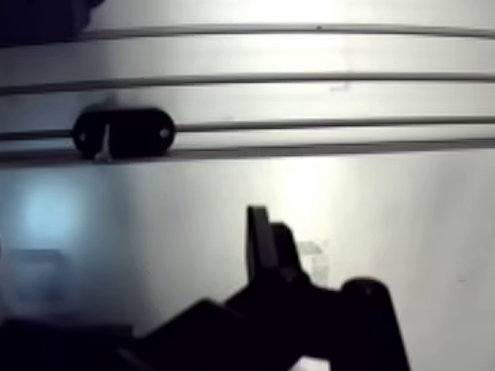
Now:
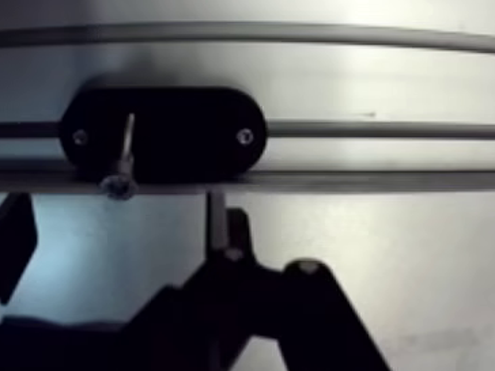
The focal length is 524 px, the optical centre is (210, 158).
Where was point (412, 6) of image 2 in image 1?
[248, 61]
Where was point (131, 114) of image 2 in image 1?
[107, 124]
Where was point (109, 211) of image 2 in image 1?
[99, 174]
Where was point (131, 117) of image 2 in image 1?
[107, 126]
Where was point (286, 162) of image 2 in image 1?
[186, 144]
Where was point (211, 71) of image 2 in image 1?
[147, 100]
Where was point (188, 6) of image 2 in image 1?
[133, 70]
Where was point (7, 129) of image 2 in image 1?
[44, 134]
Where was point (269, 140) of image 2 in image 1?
[177, 134]
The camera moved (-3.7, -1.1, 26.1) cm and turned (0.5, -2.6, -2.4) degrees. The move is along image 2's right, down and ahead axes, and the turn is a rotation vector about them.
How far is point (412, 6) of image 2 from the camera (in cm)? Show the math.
Same point in image 1: (248, 61)
Lens distortion: too large to triangulate
Depth: about 23.7 cm
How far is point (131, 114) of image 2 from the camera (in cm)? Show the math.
Same point in image 1: (107, 124)
Lens distortion: small
With the camera's turn undone = (107, 124) rotated by (-0.5, 2.6, 2.4) degrees = (133, 125)
Shift in y = 125 - 114 = 11 px
Pixels from centre = 125 - 158 = -33 px
Depth = (focal length * move down - pixels from centre * move ahead) / shift = (524 * (-1.1) - (-33) * 26.1) / 11 = (-576.4 - (-861.3)) / 11 = 284.9 / 11 = 25.9 cm
